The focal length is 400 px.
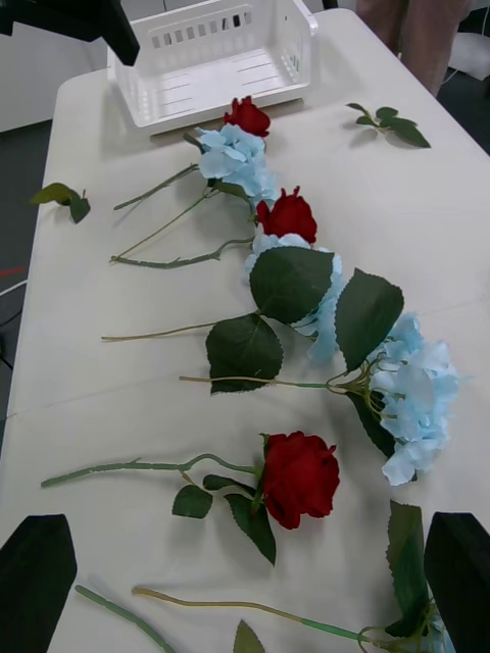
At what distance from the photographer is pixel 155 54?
85.5 centimetres

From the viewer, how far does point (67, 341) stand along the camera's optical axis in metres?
0.532

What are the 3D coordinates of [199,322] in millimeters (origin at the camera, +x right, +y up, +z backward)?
(-52, 6, -515)

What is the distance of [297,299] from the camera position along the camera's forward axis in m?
0.423

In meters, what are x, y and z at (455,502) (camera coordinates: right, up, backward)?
(0.196, -0.159, -0.361)

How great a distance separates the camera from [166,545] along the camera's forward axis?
0.379m

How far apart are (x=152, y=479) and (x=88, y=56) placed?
97.63 inches

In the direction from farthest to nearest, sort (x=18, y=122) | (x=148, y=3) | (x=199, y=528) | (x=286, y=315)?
1. (x=18, y=122)
2. (x=148, y=3)
3. (x=286, y=315)
4. (x=199, y=528)

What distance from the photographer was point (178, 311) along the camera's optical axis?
0.529 m

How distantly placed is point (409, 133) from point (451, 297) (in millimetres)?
329

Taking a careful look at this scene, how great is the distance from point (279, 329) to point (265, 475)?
0.190m

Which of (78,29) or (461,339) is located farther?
(461,339)

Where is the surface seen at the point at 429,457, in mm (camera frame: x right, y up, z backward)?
(160, -110, -337)

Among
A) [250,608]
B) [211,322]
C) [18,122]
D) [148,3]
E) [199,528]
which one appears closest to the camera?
[250,608]

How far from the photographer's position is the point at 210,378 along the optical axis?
0.466 metres

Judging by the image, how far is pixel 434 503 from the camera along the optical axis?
36.3 centimetres

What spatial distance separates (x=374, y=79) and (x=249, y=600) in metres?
0.867

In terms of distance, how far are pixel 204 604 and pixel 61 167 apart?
0.757 meters

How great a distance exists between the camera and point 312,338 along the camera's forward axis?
450mm

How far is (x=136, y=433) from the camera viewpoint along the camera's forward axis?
44.6 centimetres

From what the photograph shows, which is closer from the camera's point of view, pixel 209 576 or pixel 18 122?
pixel 209 576

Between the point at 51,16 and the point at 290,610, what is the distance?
0.546m

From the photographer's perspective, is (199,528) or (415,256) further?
(415,256)
